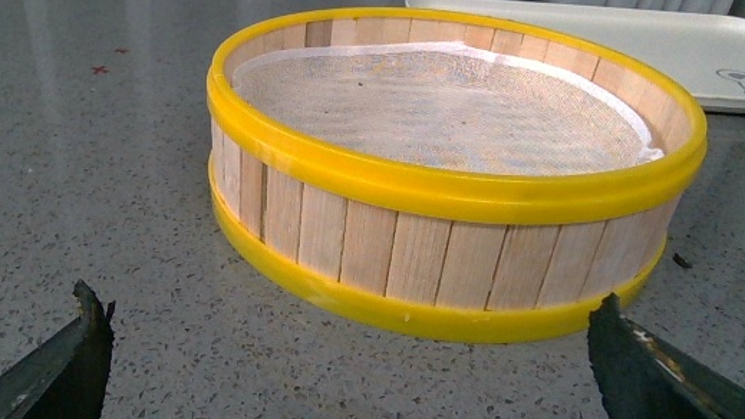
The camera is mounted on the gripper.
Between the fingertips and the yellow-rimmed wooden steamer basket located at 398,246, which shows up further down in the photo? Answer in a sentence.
In the photo, the fingertips appear further down.
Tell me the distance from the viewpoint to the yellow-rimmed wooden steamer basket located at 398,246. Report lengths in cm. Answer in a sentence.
The depth at the yellow-rimmed wooden steamer basket located at 398,246 is 19 cm.
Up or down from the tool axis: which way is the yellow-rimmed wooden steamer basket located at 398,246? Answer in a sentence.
In the end effector's frame, the vertical direction toward the yellow-rimmed wooden steamer basket located at 398,246 is down.
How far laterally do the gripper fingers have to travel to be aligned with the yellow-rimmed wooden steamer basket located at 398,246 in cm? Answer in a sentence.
The left-right offset of the yellow-rimmed wooden steamer basket located at 398,246 with respect to the end effector is 3 cm to the right.
